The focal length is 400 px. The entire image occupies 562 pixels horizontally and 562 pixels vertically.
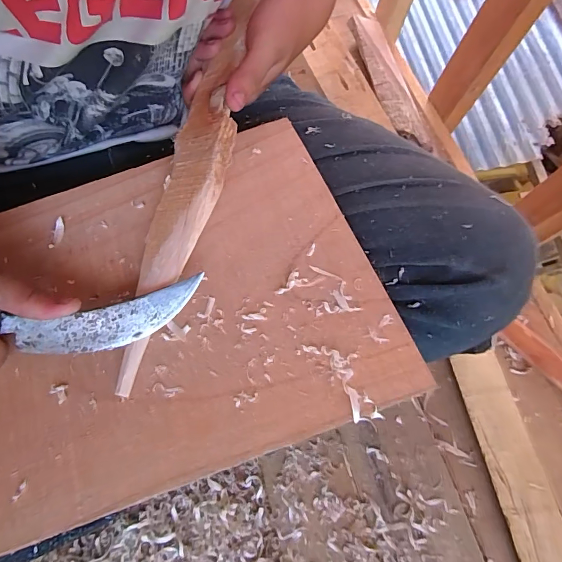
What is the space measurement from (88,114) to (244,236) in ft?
0.477

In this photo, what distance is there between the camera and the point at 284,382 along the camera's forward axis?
0.766 ft

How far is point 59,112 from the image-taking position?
0.268m

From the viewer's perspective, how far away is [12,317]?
0.214 metres

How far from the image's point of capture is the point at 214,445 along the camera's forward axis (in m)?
0.221

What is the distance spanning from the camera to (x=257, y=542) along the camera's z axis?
41.8 centimetres

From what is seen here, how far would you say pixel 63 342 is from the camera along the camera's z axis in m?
0.221

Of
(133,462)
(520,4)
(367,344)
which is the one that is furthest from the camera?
(520,4)

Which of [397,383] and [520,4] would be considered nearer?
[397,383]

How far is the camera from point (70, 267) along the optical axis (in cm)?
25.4

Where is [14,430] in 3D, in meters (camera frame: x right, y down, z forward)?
(-0.149, 0.081, 0.222)

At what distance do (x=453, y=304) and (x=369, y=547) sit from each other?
27.5 cm

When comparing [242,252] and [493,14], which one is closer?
[242,252]

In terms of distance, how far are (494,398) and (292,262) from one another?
31.1cm

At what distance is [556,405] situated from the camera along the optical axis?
0.472 meters

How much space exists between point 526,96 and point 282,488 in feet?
5.716

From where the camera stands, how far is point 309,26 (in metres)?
0.281

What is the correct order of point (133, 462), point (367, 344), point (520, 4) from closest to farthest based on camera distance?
point (133, 462)
point (367, 344)
point (520, 4)

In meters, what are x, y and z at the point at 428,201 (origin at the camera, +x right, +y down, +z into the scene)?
(0.097, -0.056, 0.277)

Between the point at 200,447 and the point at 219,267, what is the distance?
10.1cm

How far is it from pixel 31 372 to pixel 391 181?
0.264m

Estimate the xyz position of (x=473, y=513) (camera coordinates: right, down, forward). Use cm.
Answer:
(17.6, 21.1, 44.1)
